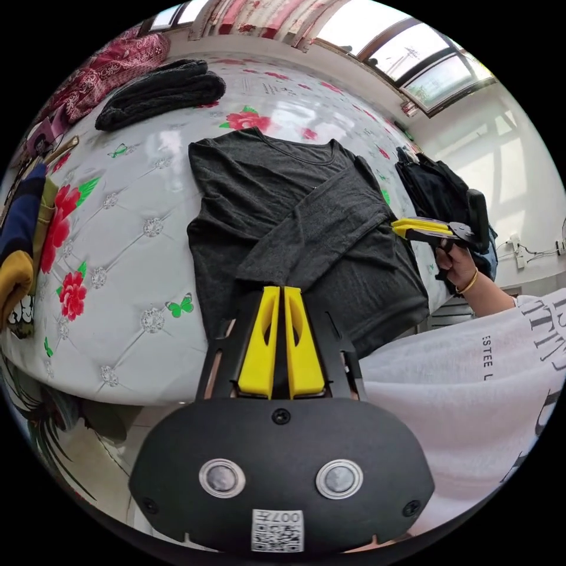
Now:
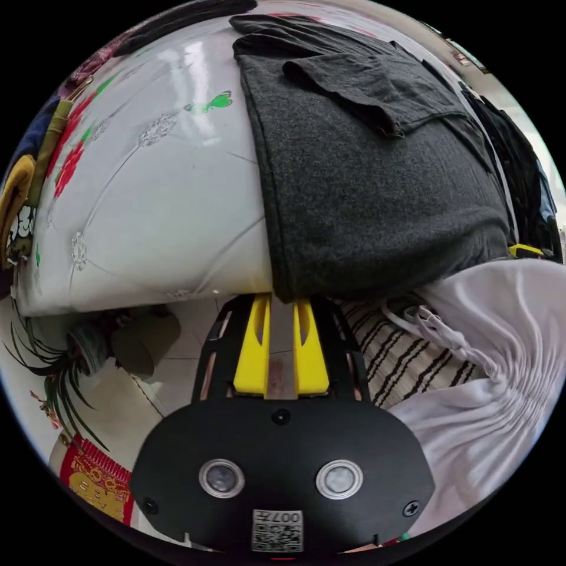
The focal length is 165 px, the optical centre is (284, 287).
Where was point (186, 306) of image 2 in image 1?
hidden
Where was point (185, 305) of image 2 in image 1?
hidden
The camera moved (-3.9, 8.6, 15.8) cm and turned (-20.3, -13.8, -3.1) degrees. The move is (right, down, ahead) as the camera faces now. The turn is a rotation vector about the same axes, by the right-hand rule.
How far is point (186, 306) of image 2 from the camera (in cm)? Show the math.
In image 1: hidden, so can't triangulate
Estimated depth: about 90.0 cm
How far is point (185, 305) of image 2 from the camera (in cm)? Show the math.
In image 1: hidden, so can't triangulate
Estimated depth: about 89.7 cm
